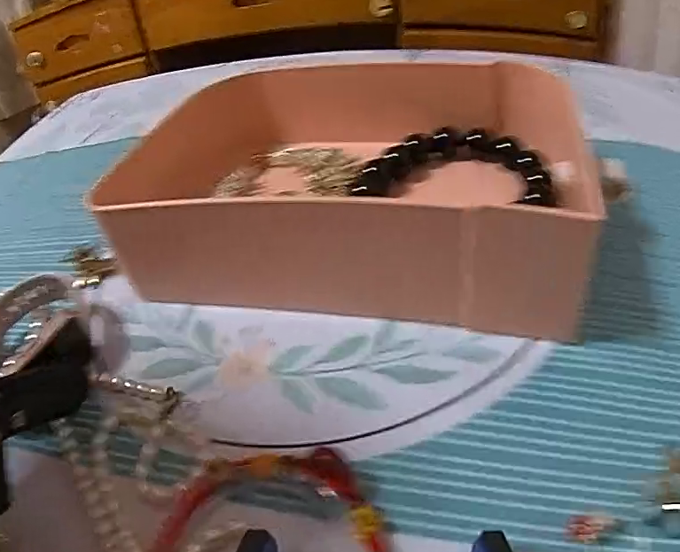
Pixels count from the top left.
In terms of depth, which comes first from the camera: point (534, 413) or point (260, 16)? Point (534, 413).
Point (202, 124) or point (115, 362), which one's closer? Point (115, 362).
Give the depth of point (443, 281) relative to the camera. About 16 cm.
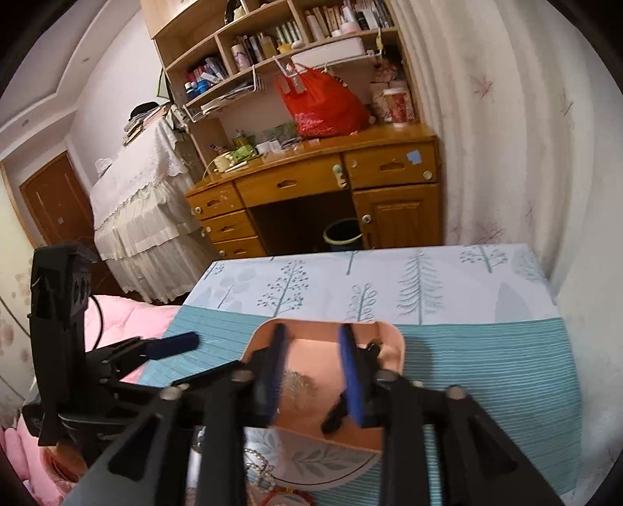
In terms of depth, which comes first from the camera: point (499, 365) or point (159, 91)? Point (499, 365).
Point (469, 382) or point (121, 306), which one's closer? Point (469, 382).
Give the depth of point (170, 202) relative to the camera. About 112 cm.
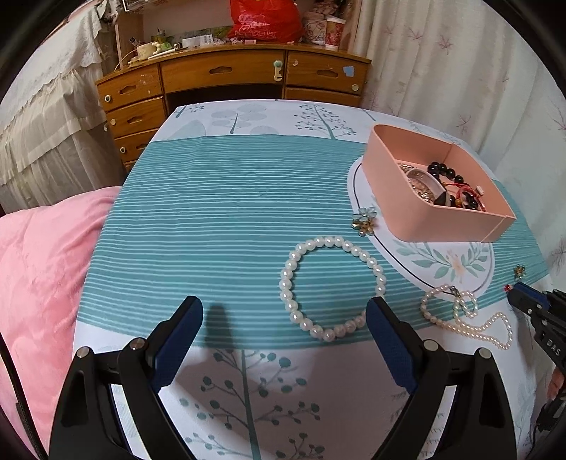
In terms of depth, which comes first from the camera: point (333, 237) or point (231, 121)? Point (333, 237).
Point (226, 216) or point (320, 397), which one's closer? Point (320, 397).
Give the depth of point (434, 267) relative to the camera. About 15 cm.
